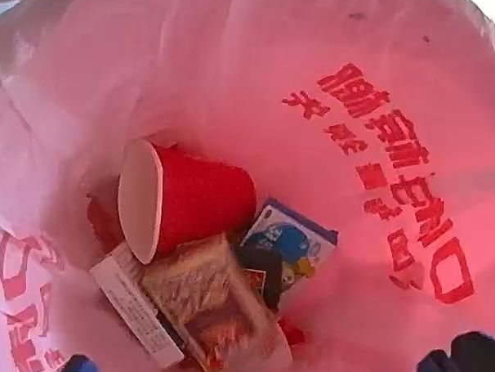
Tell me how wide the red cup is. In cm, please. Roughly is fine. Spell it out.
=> nine centimetres
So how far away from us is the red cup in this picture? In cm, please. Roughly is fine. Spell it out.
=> thirty-two centimetres
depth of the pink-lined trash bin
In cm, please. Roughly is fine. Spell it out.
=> twenty-six centimetres
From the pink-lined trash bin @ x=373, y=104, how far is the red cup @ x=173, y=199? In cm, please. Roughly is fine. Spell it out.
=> fourteen centimetres
